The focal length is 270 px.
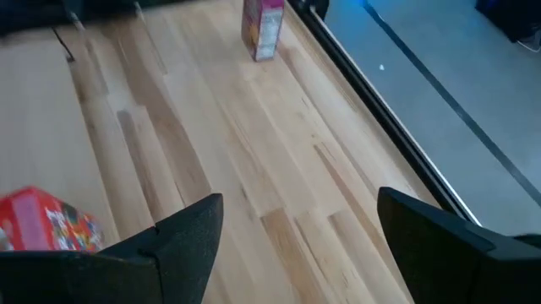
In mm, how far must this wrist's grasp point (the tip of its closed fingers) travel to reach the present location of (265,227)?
296

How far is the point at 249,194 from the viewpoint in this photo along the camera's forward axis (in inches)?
16.08

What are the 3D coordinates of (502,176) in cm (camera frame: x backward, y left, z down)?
(-161.2, -134.6, 14.5)

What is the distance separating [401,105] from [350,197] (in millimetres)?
1503

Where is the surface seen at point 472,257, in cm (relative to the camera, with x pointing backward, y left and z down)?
(-6.0, -4.4, 2.3)

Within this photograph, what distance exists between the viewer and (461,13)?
2281mm

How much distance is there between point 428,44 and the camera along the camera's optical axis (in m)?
2.043

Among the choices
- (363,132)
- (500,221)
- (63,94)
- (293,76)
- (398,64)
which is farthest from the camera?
(398,64)

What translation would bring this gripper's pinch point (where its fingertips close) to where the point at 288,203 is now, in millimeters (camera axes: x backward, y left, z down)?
(-302, -8, 59)

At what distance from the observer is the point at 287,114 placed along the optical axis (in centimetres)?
48.5

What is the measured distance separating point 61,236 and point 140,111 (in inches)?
10.63

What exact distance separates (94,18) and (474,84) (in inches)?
88.89

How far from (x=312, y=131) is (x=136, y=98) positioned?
0.985 feet

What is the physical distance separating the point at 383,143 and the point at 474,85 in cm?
192.8

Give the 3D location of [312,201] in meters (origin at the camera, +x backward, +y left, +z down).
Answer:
(-0.419, -0.055, 0.075)

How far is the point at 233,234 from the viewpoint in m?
0.379

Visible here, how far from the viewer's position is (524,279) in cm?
4.9

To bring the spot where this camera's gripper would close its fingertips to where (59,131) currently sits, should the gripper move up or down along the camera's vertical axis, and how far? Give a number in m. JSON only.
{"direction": "up", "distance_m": 0.047}

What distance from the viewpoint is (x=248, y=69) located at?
20.36 inches

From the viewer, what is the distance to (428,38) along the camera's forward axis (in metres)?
2.076

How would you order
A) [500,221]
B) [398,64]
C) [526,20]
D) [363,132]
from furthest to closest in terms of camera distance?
[526,20] > [398,64] > [500,221] > [363,132]

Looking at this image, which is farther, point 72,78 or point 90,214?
point 72,78

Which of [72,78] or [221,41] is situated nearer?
[72,78]

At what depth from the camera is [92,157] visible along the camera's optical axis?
36.2 centimetres

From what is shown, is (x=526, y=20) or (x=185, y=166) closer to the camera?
(x=185, y=166)

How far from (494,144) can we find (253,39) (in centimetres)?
186.6

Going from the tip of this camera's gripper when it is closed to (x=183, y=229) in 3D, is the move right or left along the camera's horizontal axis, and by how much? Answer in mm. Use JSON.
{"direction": "left", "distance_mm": 34}
